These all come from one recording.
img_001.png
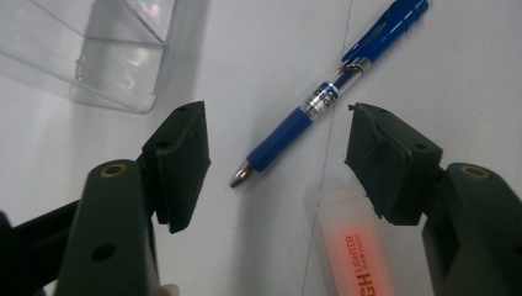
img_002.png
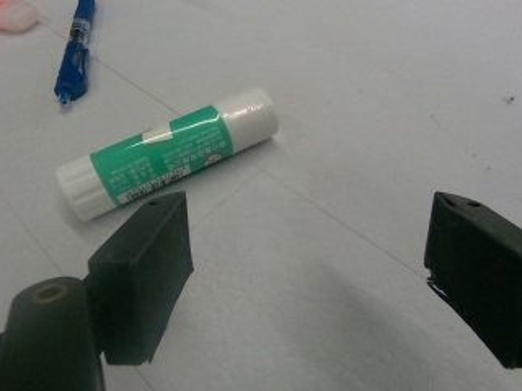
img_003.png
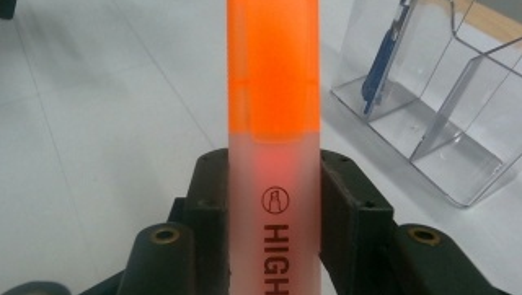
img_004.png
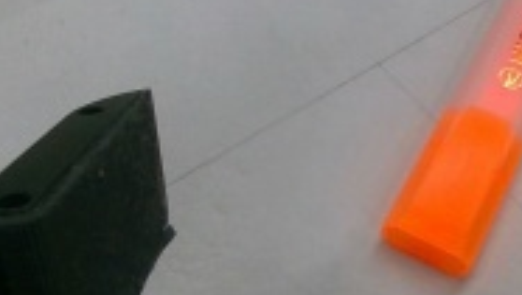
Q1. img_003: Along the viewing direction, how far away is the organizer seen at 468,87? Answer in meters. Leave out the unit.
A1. 0.182

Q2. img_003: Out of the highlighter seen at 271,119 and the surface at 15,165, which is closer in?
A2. highlighter seen at 271,119

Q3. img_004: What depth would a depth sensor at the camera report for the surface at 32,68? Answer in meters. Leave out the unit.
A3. 0.192

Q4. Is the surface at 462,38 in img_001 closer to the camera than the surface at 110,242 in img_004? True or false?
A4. false

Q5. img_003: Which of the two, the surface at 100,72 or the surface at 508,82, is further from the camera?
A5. surface at 100,72

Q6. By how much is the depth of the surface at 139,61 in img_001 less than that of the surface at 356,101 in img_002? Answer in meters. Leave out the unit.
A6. 0.034

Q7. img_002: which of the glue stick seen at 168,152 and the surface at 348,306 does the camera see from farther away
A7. glue stick seen at 168,152

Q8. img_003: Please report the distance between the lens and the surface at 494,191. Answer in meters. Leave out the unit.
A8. 0.224

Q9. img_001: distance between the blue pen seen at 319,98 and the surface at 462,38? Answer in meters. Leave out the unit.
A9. 0.084

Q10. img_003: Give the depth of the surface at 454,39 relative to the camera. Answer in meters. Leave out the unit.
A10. 0.181

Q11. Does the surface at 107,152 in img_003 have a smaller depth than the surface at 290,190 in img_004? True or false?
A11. false

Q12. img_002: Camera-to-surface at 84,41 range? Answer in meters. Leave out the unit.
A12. 0.241

